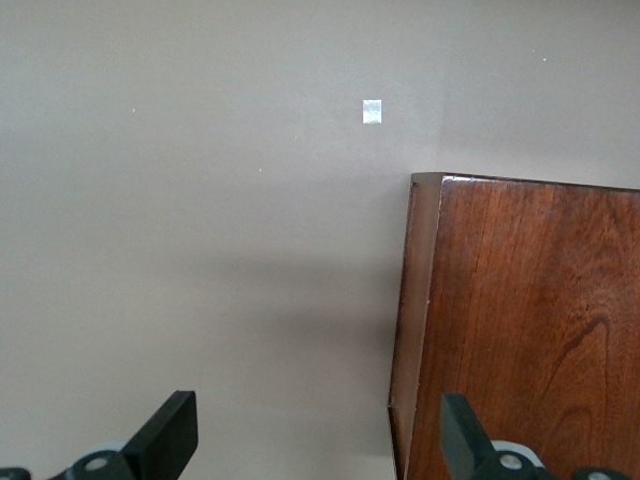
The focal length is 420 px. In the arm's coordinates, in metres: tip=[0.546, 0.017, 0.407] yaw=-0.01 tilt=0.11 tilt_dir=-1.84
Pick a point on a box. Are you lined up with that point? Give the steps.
Box: at (548, 331)
Spot straight below the gripper: (348, 236)
Offset right in the image ≈ 0.183 m
Offset up in the image ≈ -0.054 m
Image right, in the arm's axes = (cos(yaw), sin(yaw)) = (cos(-0.01), sin(-0.01)) = (1.000, -0.010)
Image up, in the arm's axes = (-sin(yaw), cos(yaw)) = (0.010, 1.000)
Move = offset right × image right + offset up × image up = 0.183 × (1.000, -0.010) + (-0.054) × (0.010, 1.000) = (0.182, -0.056) m
Target = tip + move = (0.546, 0.017) + (0.182, -0.056) = (0.728, -0.039) m
Length of the move = √(0.182² + (-0.056)²) = 0.190 m
Lined up (within 0.02 m)? 0.190 ≥ 0.02, so no
